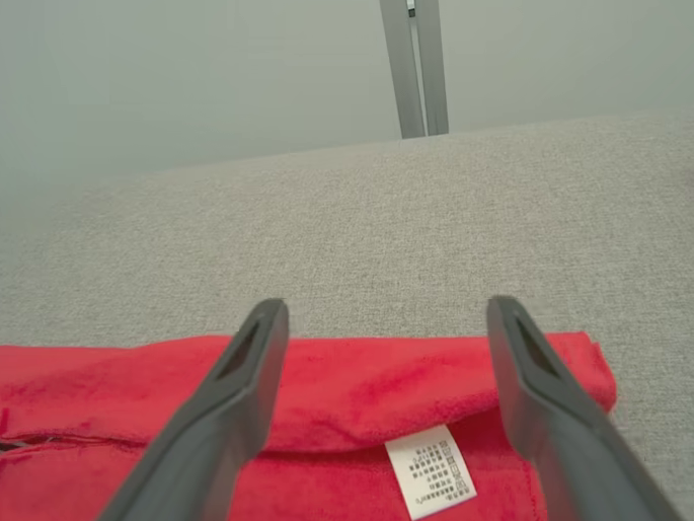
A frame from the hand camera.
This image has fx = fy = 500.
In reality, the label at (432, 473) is 26 mm wide.
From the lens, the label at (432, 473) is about 188 mm away.
